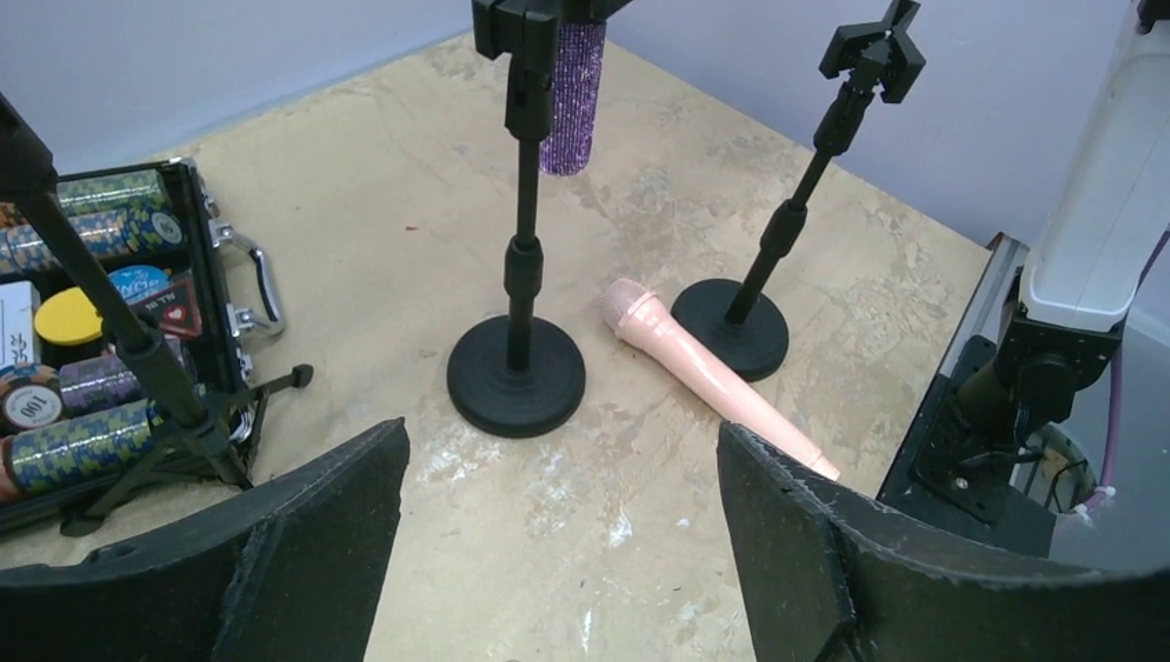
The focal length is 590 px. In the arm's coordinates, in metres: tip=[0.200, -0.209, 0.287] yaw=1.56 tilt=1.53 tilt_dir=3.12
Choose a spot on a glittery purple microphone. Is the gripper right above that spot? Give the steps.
Glittery purple microphone: at (566, 148)
Spot straight below the gripper: (514, 660)
Error right in the picture ≈ 0.003 m
Error up in the picture ≈ 0.225 m
Picture right, in the arm's axes = (cos(yaw), sin(yaw)) = (cos(1.56), sin(1.56)) = (0.011, 1.000)
Picture up, in the arm's axes = (-sin(yaw), cos(yaw)) = (-1.000, 0.011)
Move = error right · picture right + error up · picture up = 0.003 · (0.011, 1.000) + 0.225 · (-1.000, 0.011) = (-0.225, 0.005) m
Goal = tip + move = (0.200, -0.209) + (-0.225, 0.005) = (-0.025, -0.204) m
Length of the move = √((-0.225)² + 0.005²) = 0.225 m
Lined up (within 0.02 m)? 0.225 ≥ 0.02, so no
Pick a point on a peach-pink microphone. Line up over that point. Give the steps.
Peach-pink microphone: at (635, 313)
Spot straight below the gripper: (514, 660)
Error right in the picture ≈ 0.077 m
Error up in the picture ≈ 0.248 m
Picture right, in the arm's axes = (cos(yaw), sin(yaw)) = (cos(1.56), sin(1.56)) = (0.011, 1.000)
Picture up, in the arm's axes = (-sin(yaw), cos(yaw)) = (-1.000, 0.011)
Move = error right · picture right + error up · picture up = 0.077 · (0.011, 1.000) + 0.248 · (-1.000, 0.011) = (-0.247, 0.080) m
Goal = tip + move = (0.200, -0.209) + (-0.247, 0.080) = (-0.047, -0.129) m
Length of the move = √((-0.247)² + 0.080²) = 0.260 m
Lined up before the move (within 0.02 m)? 0.260 ≥ 0.02, so no
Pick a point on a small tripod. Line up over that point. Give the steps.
Small tripod: at (725, 311)
Spot straight below the gripper: (514, 660)
Error right in the picture ≈ 0.167 m
Error up in the picture ≈ 0.283 m
Picture right, in the arm's axes = (cos(yaw), sin(yaw)) = (cos(1.56), sin(1.56)) = (0.011, 1.000)
Picture up, in the arm's axes = (-sin(yaw), cos(yaw)) = (-1.000, 0.011)
Move = error right · picture right + error up · picture up = 0.167 · (0.011, 1.000) + 0.283 · (-1.000, 0.011) = (-0.281, 0.170) m
Goal = tip + move = (0.200, -0.209) + (-0.281, 0.170) = (-0.081, -0.039) m
Length of the move = √((-0.281)² + 0.170²) = 0.328 m
Lined up before the move (within 0.02 m)? 0.328 ≥ 0.02, so no
